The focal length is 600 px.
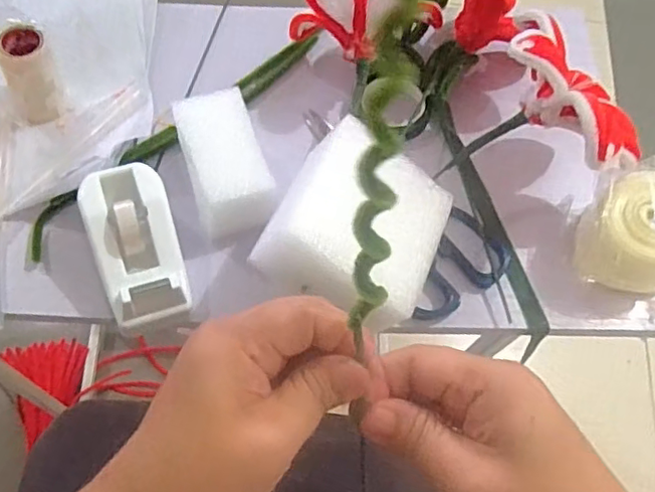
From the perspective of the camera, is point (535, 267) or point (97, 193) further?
point (535, 267)

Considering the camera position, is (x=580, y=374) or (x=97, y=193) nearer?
(x=97, y=193)

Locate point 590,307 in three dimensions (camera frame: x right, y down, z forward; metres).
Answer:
(0.167, 0.040, 0.407)

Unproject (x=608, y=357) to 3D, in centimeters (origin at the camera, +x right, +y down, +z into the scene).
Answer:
(48.3, 19.6, 110.3)

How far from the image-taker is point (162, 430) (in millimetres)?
222

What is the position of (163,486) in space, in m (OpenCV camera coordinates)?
(-0.062, 0.089, 0.217)

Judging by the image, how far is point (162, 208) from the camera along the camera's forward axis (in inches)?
14.70

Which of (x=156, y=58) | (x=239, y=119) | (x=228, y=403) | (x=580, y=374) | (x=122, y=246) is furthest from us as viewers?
(x=580, y=374)

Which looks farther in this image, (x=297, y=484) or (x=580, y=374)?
(x=580, y=374)

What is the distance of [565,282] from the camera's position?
41.0cm

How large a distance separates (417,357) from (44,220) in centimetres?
27.5

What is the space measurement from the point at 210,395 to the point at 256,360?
0.022 meters

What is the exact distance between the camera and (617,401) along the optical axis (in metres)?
1.061

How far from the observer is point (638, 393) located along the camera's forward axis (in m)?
1.073

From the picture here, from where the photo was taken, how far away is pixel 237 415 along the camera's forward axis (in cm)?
22.3

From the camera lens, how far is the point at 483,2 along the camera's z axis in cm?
43.9

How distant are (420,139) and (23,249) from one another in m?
0.293

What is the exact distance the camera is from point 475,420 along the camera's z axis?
0.803 feet

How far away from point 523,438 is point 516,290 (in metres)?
0.186

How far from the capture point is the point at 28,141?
41.5 cm

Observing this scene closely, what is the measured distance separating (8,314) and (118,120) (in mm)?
161

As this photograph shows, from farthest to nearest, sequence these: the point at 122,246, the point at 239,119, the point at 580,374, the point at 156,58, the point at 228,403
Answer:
the point at 580,374 → the point at 156,58 → the point at 239,119 → the point at 122,246 → the point at 228,403

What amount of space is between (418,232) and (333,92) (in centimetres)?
18.1
